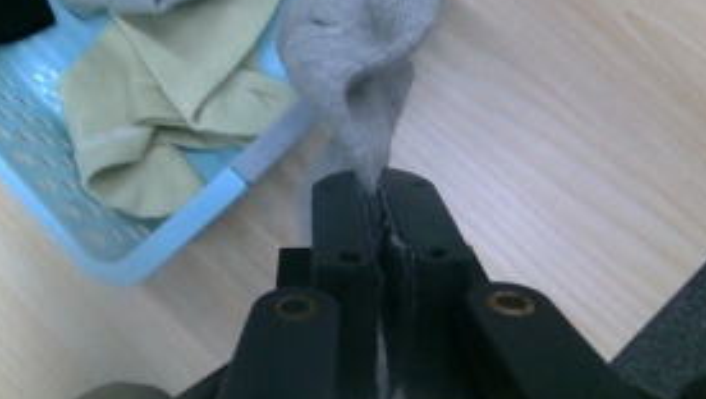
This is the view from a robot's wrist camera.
In this photo, of the point at (681, 231) and the point at (116, 251), the more distant one is the point at (681, 231).
The camera depth at the point at (418, 351) is 0.083 m.
The point at (446, 157) appears at a camera distance of 0.281 m.
Ranking the point at (500, 269) and the point at (482, 320) by depth, the farther comes out as the point at (500, 269).
The camera's distance to the point at (262, 387) comes out to 0.058 m.
The segment joining the point at (681, 231) and the point at (262, 387) has a length of 0.278 m.
The direct distance between the point at (418, 351) and the point at (446, 157) works out to 0.207 m.
